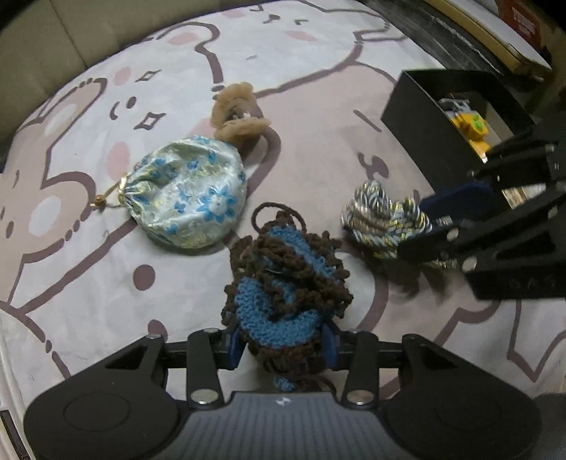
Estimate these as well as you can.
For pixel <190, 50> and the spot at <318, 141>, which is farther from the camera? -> pixel <190, 50>
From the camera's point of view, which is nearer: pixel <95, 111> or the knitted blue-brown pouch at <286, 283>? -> the knitted blue-brown pouch at <286, 283>
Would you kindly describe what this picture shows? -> Black gripper fingers reach toward a knitted item on a pale patterned cloth, with a shiny flowered pouch, a small brown object and a bundle of cord nearby, while another black robotic part extends over a dark box at the right.
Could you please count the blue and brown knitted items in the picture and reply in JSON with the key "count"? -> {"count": 1}
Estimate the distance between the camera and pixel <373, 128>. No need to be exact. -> 9 in
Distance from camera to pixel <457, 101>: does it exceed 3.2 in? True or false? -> true
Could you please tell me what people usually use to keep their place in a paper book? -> A bookmark
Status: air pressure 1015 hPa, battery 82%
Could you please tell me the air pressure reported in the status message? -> 1015 hPa
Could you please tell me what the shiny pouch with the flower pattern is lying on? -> A patterned cloth
